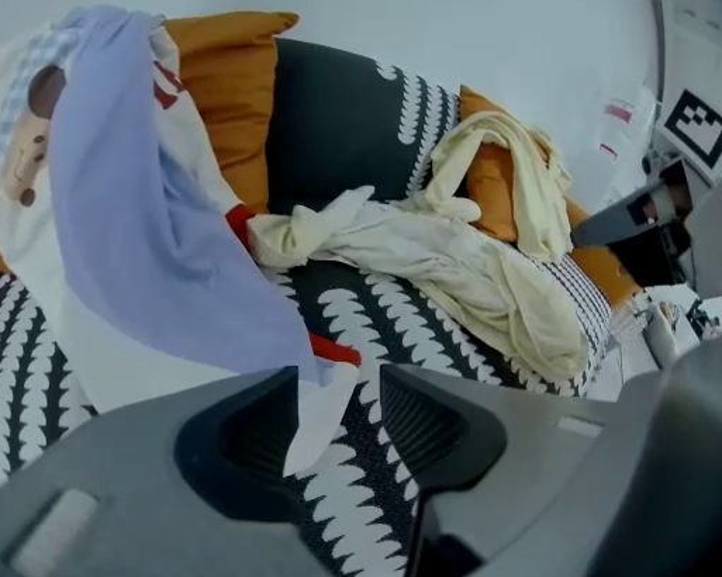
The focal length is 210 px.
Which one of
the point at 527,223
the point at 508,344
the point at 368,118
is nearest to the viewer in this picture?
the point at 508,344

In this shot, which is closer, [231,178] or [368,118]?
[231,178]

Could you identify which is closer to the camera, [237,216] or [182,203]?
[182,203]

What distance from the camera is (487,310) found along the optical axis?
0.881 feet

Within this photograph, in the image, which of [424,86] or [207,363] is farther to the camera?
[424,86]

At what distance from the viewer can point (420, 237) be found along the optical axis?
0.306 meters

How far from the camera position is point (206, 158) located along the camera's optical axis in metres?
0.151

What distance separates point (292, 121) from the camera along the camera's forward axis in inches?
11.22

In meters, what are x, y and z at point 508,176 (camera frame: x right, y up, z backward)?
(0.318, 0.224, -0.369)

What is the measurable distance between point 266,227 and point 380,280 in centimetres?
15.2

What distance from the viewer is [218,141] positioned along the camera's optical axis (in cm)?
16.8

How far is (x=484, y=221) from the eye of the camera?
41.3cm

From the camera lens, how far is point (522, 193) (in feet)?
1.178

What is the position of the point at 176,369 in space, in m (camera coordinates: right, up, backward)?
(-0.144, -0.070, -0.130)

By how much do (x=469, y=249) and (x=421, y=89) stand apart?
1.190 ft

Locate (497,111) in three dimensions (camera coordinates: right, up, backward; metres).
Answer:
(0.314, 0.372, -0.336)

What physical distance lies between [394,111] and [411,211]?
0.217 m

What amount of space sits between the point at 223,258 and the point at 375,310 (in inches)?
6.45

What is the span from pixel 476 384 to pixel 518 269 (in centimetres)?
32.2

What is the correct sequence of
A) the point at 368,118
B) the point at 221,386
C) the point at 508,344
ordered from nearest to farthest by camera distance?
the point at 221,386 < the point at 508,344 < the point at 368,118

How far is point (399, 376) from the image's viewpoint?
0.285 feet

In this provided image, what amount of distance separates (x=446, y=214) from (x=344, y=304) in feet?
0.833

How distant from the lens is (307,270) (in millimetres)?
244
